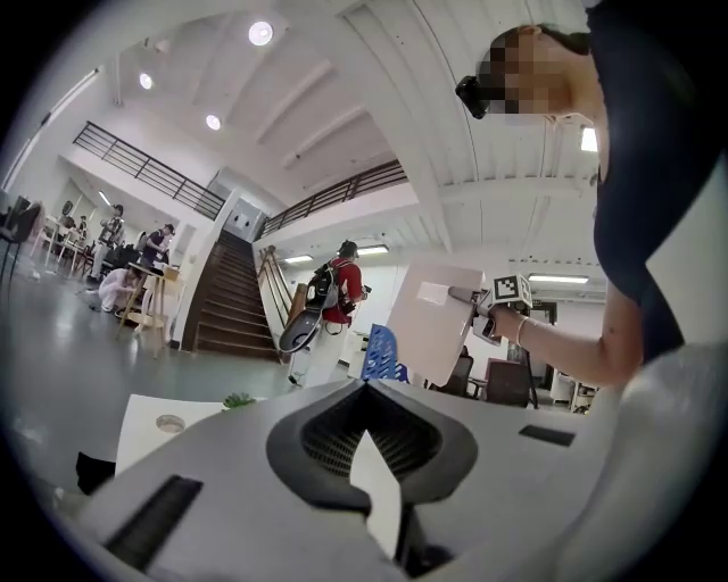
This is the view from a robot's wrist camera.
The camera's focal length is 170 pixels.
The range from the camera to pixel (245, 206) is 20.9 feet.
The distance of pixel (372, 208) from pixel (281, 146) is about 19.7 feet.
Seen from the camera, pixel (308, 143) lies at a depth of 15.4 feet.
